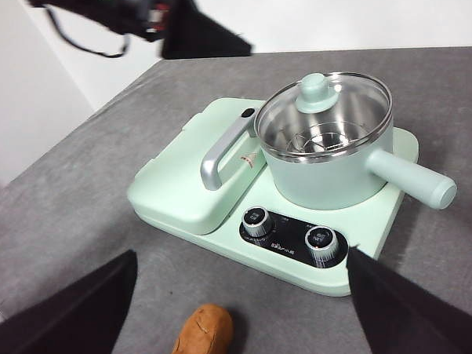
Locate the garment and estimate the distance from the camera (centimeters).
I can't spot any garment.
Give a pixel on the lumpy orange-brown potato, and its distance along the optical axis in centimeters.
202,338, 36.4 centimetres
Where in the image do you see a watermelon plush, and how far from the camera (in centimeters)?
I'd need a view that shows the watermelon plush, and this one doesn't.
